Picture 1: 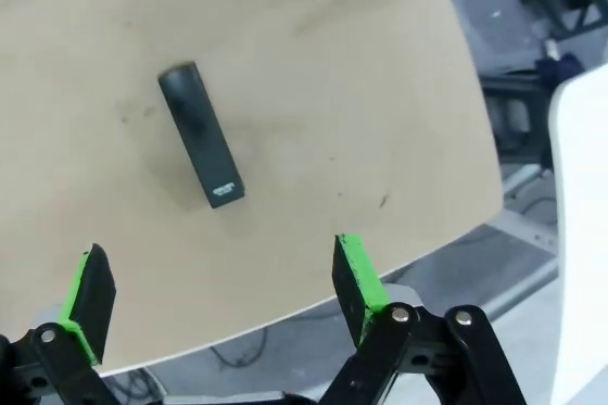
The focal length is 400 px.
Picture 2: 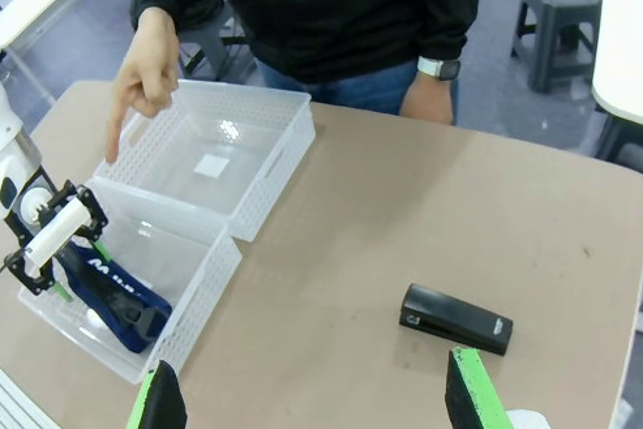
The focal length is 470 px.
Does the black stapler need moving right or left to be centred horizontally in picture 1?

right

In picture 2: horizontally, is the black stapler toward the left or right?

right

